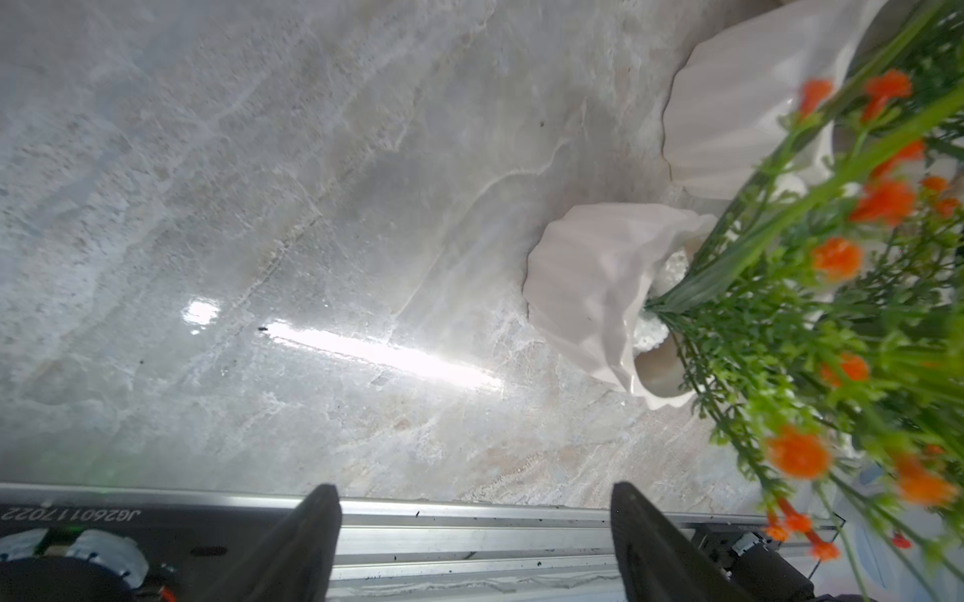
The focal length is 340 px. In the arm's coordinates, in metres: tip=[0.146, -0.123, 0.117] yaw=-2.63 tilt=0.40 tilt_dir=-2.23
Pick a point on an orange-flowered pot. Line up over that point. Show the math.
Orange-flowered pot: at (589, 292)
Where the gripper would land: (406, 344)
Offset right in the picture ≈ 0.073 m
Offset up in the picture ≈ 0.036 m
Picture right, in the arm's axes = (cos(yaw), sin(yaw)) = (cos(-2.63), sin(-2.63)) = (-0.872, -0.490)
Picture up, in the arm's axes = (-sin(yaw), cos(yaw)) = (0.490, -0.872)
Move = offset right × picture right + offset up × picture up = 0.073 × (-0.872, -0.490) + 0.036 × (0.490, -0.872) = (-0.046, -0.067) m
New position = tip + move = (0.146, -0.123) + (-0.046, -0.067) = (0.100, -0.190) m
Distance to move = √((-0.046)² + (-0.067)²) = 0.081 m
Lined up already (within 0.02 m)? 0.081 ≥ 0.02, so no
